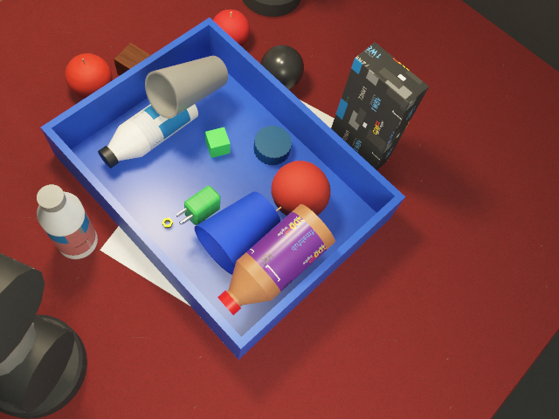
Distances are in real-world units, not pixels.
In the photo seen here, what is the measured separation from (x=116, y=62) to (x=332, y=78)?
34.1cm

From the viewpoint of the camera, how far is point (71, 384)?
68.0cm

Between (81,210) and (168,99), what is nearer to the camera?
(81,210)

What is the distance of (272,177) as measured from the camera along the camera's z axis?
854 mm

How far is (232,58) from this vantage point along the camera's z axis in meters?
0.878

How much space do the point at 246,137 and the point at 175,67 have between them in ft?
0.522

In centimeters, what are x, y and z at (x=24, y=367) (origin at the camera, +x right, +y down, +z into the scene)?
(-25.3, 15.7, 56.9)

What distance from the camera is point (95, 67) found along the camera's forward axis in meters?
0.835

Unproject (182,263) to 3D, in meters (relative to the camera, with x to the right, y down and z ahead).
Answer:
(-0.133, 0.073, 0.787)

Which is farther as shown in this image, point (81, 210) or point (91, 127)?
point (91, 127)

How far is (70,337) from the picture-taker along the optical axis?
630 mm

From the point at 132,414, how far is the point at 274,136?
1.402 feet

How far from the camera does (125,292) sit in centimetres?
76.6

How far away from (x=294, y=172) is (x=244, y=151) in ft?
0.419

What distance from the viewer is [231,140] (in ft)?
2.864

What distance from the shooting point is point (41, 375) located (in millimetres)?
592

